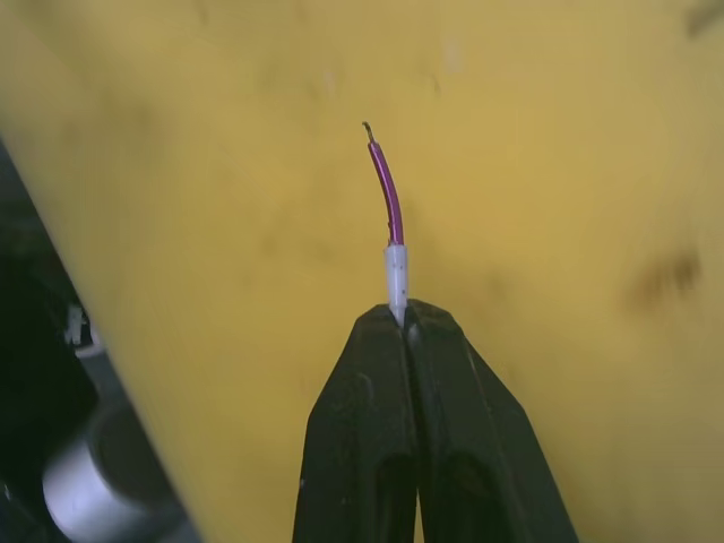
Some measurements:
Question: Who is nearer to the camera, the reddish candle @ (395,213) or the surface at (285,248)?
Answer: The reddish candle @ (395,213).

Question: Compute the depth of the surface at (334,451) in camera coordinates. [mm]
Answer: ~61 mm.

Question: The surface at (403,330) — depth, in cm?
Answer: ~8.5 cm.

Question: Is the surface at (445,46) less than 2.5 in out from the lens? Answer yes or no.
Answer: No.

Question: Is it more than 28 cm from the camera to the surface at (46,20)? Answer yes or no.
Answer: No.

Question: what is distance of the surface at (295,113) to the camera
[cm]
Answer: ~15.0 cm.

